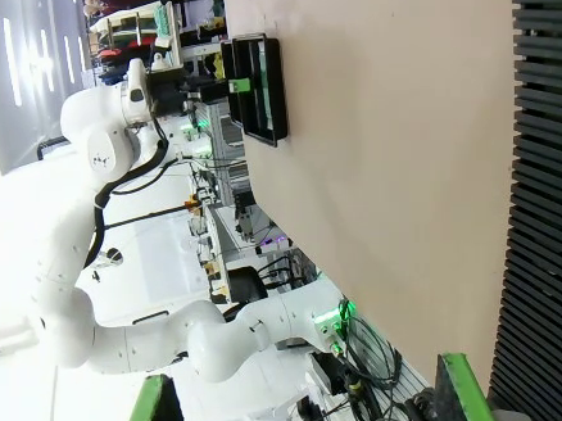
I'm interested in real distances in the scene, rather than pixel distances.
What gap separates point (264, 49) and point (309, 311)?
61.6 centimetres

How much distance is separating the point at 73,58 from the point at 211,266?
5331mm

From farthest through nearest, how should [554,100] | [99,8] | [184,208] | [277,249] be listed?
[99,8], [277,249], [184,208], [554,100]

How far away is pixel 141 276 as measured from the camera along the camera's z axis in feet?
9.597

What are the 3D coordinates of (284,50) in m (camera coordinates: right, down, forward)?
(0.001, -0.250, 0.699)

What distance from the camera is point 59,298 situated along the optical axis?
898 mm

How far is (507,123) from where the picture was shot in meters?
0.292

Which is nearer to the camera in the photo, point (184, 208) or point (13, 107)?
point (184, 208)

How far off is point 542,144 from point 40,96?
19.394 ft

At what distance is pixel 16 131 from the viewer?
13.681ft

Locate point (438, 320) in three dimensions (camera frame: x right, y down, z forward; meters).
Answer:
(0.157, 0.109, 0.438)

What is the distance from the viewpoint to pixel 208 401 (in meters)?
3.375

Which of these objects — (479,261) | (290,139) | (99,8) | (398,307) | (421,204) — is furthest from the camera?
(99,8)

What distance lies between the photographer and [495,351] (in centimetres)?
32.1

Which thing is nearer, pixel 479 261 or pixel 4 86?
pixel 479 261

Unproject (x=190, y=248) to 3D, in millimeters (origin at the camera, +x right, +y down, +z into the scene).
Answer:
(-555, 225, 2801)

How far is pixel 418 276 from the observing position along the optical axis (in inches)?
18.15

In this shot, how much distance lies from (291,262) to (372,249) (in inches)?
125.04

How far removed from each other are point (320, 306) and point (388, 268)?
0.578 meters

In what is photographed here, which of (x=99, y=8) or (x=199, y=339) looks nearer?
(x=199, y=339)

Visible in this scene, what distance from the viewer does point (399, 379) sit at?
90.2 cm

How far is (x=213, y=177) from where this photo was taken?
276.6 centimetres

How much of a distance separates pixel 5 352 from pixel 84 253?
4.118m
